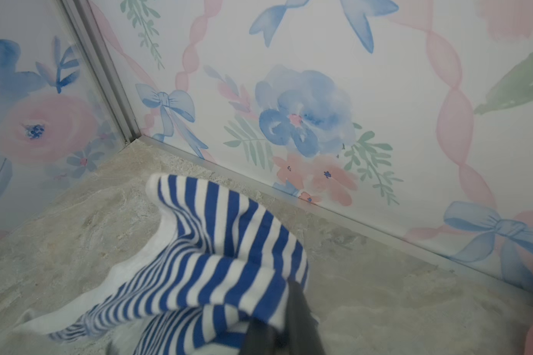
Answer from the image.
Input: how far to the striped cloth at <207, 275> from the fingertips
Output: 1.1 inches.
